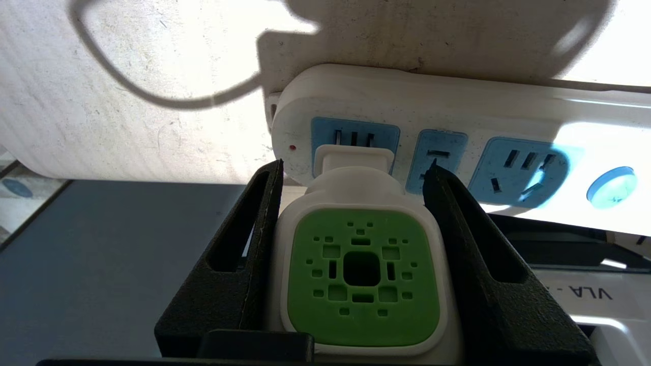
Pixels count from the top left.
How far back from the lens is the power strip at x=457, y=122? The power strip at x=457, y=122 appears at a camera distance of 135 millimetres.
How far away does point x=413, y=30 sit from the point where this was shot? The distance between the lens and point x=413, y=30 is 139 millimetres.
In terms of distance from the camera, does point x=164, y=85 exceed point x=306, y=19? (Y/N) Y.
camera to point x=471, y=158 distance pls Relative to the camera, point x=471, y=158 sits at a depth of 143 millimetres.
how far apart point x=471, y=158 and the power strip at x=457, y=122 Going straight from point x=471, y=158 to the power strip at x=457, y=122 covers 19 millimetres.
Looking at this photo, what's the depth of point x=434, y=83? Looking through the camera, point x=434, y=83 is about 143 millimetres away.
What is the Euclidean distance between point x=273, y=53 and point x=330, y=52? The Euclidean distance from point x=273, y=53 to point x=330, y=52 measures 27 millimetres.
How far off is point x=330, y=52 from whoever took this picture? Point x=330, y=52 appears at a camera distance of 150 millimetres.
